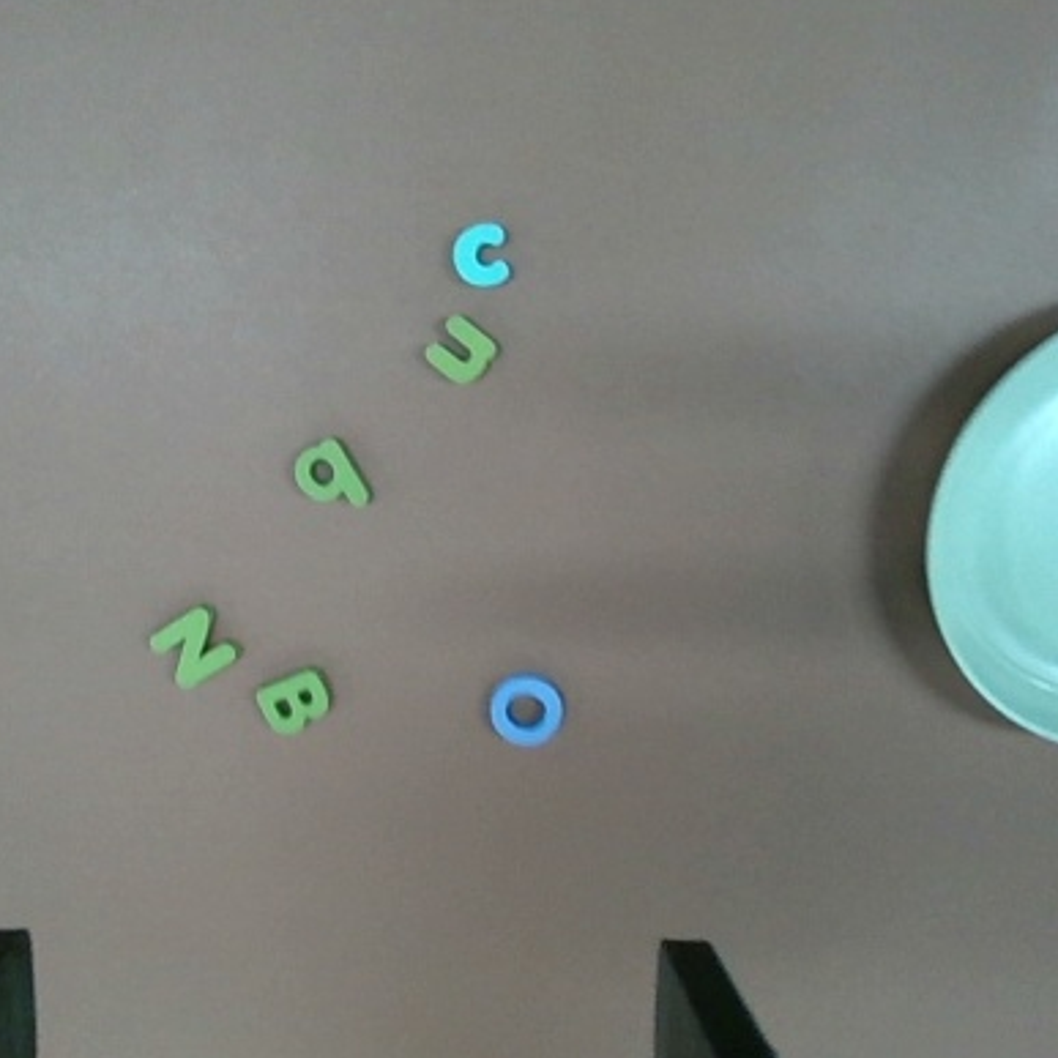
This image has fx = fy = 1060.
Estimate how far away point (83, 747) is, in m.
0.51
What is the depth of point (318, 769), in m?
0.51
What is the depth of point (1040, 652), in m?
0.47
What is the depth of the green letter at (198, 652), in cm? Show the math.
Real size ≈ 3.0 cm
Opposite edges: (175, 618), (212, 673)
Size in pixels = √((212 - 175)² + (673 - 618)²) = 66 px
Depth = focal length × real size / size in pixels = 1060 × 3.0 / 66 = 48.2 cm
